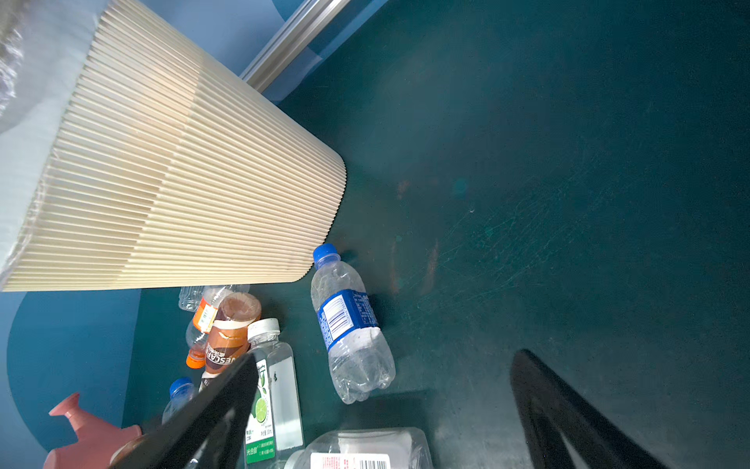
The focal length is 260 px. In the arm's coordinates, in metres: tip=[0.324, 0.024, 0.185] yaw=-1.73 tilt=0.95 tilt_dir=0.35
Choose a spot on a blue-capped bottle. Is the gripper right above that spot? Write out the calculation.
Blue-capped bottle: pixel (360, 358)
Where the gripper would land: (484, 332)
Gap right in the image: about -0.099 m
Gap up in the image: about -0.021 m
Image right, in the arm's axes = (cos(yaw), sin(yaw)) = (cos(-1.73), sin(-1.73)) = (-0.159, -0.987)
Image up, in the arm's axes = (-sin(yaw), cos(yaw)) = (0.987, -0.159)
Move = gap right * image right + gap up * image up = -0.099 * (-0.159, -0.987) + (-0.021) * (0.987, -0.159) = (-0.005, 0.101) m
New position = tip + move = (0.324, 0.024) + (-0.005, 0.101) = (0.319, 0.125) m
Distance to move = sqrt((-0.005)^2 + 0.101^2) = 0.101 m
Lined up (within 0.02 m)? 0.101 >= 0.02, so no
